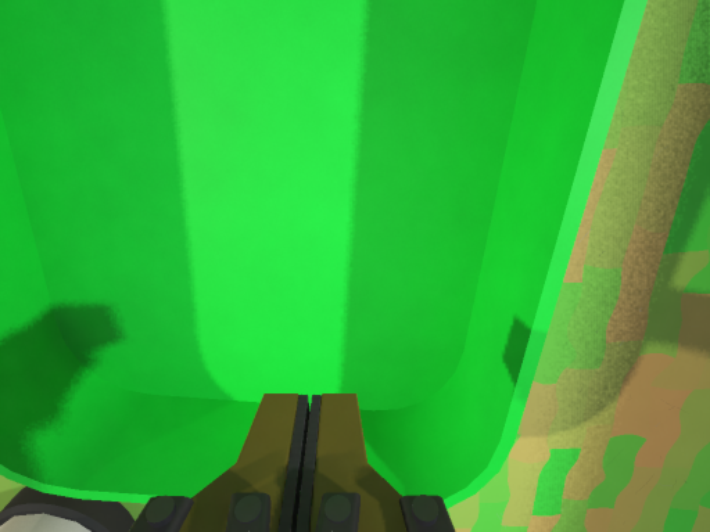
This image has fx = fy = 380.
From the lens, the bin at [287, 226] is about 18.7cm away.
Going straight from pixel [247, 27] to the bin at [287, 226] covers 8.4cm.
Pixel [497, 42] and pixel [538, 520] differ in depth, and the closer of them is pixel [497, 42].
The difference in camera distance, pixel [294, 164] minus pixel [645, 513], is -8.5cm.
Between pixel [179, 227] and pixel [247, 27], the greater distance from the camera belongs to pixel [179, 227].
